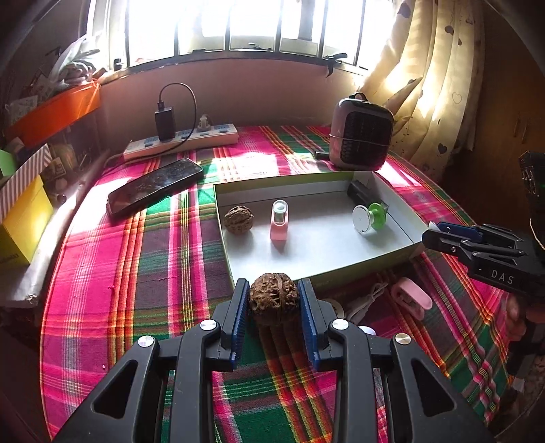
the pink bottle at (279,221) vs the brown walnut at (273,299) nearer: brown walnut
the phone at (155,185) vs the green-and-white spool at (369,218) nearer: green-and-white spool
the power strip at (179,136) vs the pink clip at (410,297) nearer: pink clip
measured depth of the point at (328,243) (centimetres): 23
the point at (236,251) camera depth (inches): 8
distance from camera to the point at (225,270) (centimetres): 20
